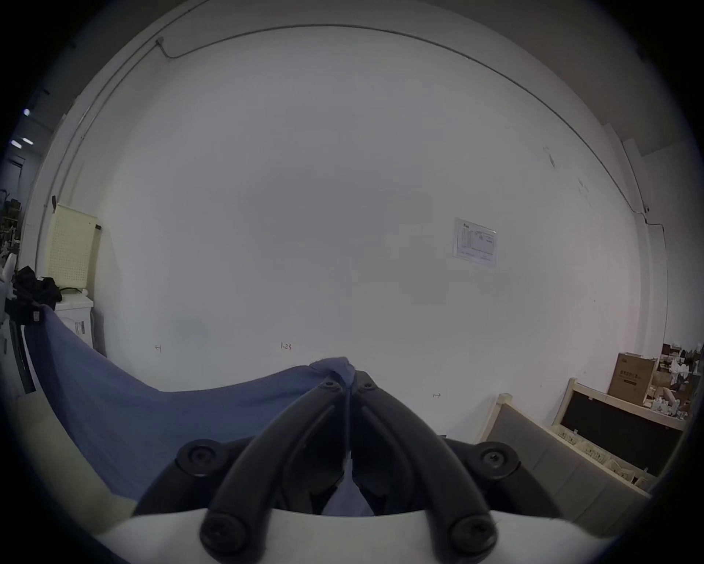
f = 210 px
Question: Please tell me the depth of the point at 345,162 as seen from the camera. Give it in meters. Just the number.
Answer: 0.721

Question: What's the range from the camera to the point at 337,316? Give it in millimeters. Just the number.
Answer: 702

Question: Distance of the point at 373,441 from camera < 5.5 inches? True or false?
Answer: True.

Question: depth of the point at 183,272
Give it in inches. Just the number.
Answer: 26.6

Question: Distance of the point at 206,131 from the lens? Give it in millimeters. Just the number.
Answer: 693

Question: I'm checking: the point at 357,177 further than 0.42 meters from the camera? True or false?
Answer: True.

